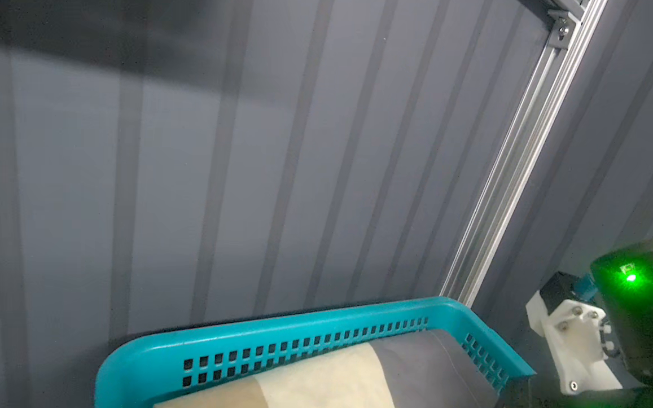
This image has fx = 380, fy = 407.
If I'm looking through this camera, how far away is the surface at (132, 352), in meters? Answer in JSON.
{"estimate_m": 0.272}
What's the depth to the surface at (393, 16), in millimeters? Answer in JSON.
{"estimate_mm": 327}
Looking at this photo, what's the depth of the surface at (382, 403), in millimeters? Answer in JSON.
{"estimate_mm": 288}
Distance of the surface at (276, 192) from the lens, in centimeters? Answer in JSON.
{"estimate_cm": 34.7}
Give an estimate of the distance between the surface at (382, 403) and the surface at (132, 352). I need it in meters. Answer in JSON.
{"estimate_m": 0.177}
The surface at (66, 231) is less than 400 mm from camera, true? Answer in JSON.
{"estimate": true}
